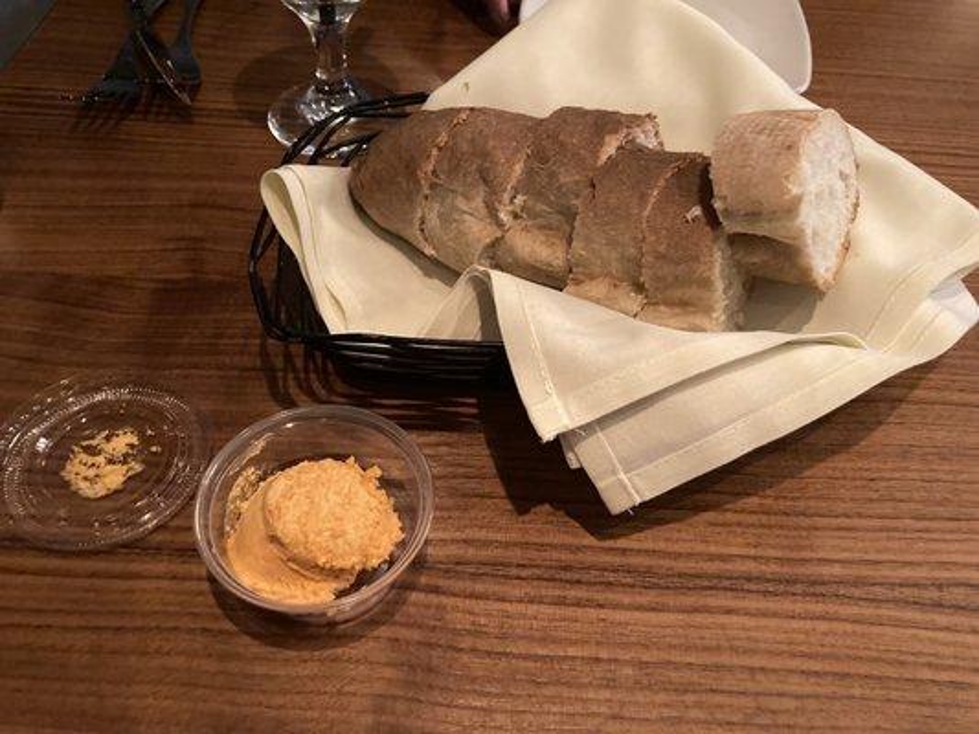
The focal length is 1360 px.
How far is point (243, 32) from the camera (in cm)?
74.8
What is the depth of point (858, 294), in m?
0.530
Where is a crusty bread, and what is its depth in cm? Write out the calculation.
Pixel: (619, 204)
Endpoints: (351, 186), (851, 222)
Size in the image = sqrt((851 - 351)^2 + (222 - 186)^2) = 501 px
True size ≈ 19.2 cm
Distance from the camera = focal length * true size / size in the image = 1360 * 19.2 / 501 = 52.1 cm
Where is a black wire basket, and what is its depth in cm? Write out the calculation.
Pixel: (296, 298)
Endpoints: (303, 136), (388, 371)
Size in the image = sqrt((388 - 303)^2 + (371 - 136)^2) = 250 px
True size ≈ 10.2 cm
Distance from the camera = focal length * true size / size in the image = 1360 * 10.2 / 250 = 55.5 cm
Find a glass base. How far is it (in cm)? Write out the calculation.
Pixel: (307, 109)
Endpoints: (269, 127), (359, 87)
Size in the image = sqrt((359 - 269)^2 + (127 - 87)^2) = 98 px
True size ≈ 5.0 cm
Distance from the camera = focal length * true size / size in the image = 1360 * 5.0 / 98 = 69.4 cm
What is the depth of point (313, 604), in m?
0.467
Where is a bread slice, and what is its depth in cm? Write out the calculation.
Pixel: (787, 193)
Endpoints: (772, 112), (803, 283)
Size in the image = sqrt((803 - 772)^2 + (283 - 112)^2) = 174 px
True size ≈ 6.4 cm
Distance from the camera = focal length * true size / size in the image = 1360 * 6.4 / 174 = 50.0 cm
